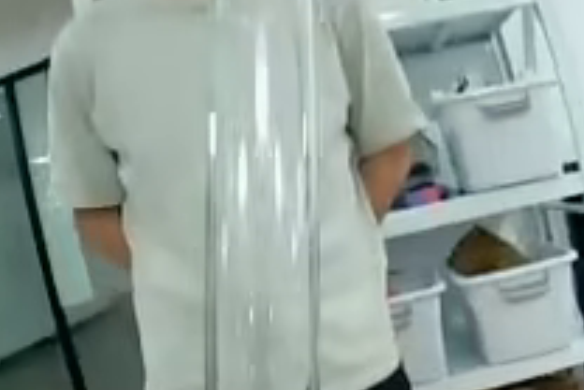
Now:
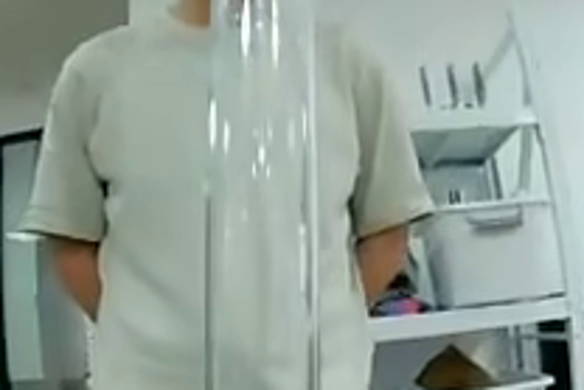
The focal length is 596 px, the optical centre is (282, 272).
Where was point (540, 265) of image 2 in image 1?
[553, 144]
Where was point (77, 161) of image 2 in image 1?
[83, 137]
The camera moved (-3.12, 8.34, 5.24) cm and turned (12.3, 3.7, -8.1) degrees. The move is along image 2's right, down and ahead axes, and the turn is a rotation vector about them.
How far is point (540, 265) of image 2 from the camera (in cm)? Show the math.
Same point in image 1: (553, 144)
Lens distortion: too large to triangulate
Estimated depth ≈ 128.4 cm
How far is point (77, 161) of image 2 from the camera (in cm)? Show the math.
Same point in image 1: (83, 137)
Lens distortion: too large to triangulate
Estimated depth ≈ 73.6 cm
